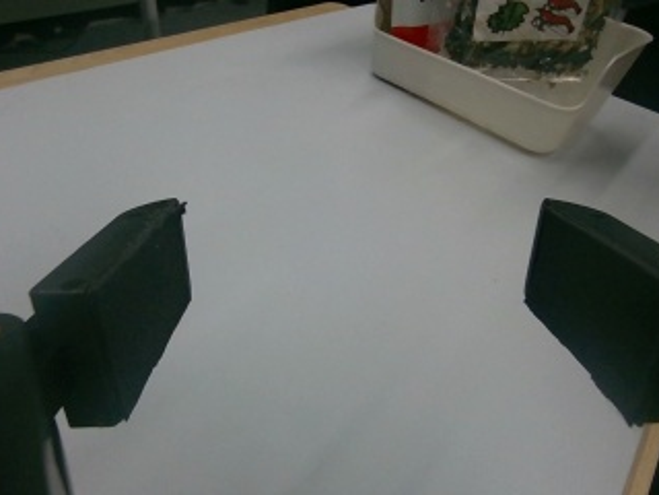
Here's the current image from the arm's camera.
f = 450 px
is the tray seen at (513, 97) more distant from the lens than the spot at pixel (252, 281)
yes

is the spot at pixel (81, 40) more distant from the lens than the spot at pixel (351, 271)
yes

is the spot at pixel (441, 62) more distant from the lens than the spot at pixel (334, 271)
yes

